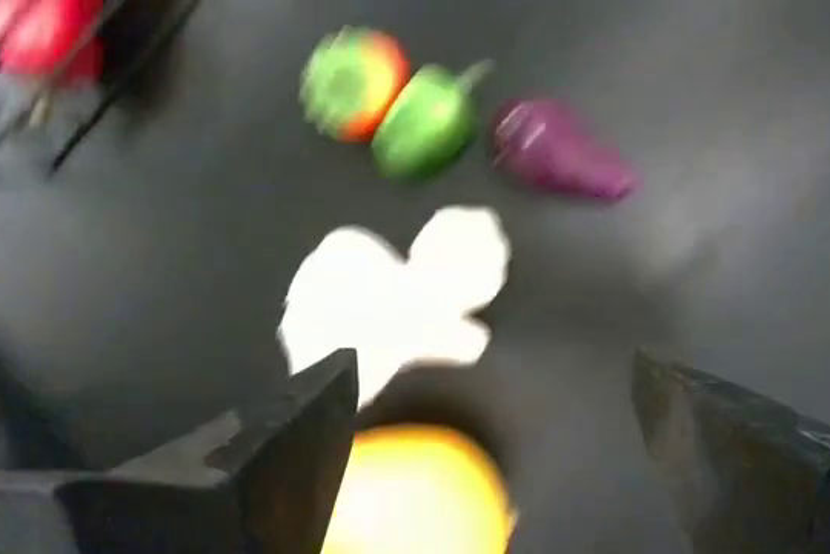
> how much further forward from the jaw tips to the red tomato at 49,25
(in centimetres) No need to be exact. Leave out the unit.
11
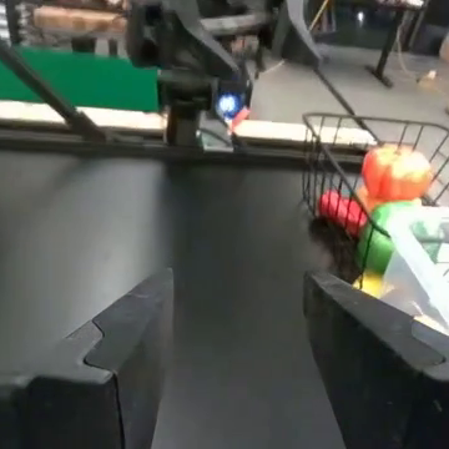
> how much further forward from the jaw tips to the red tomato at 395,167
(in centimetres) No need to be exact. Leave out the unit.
38
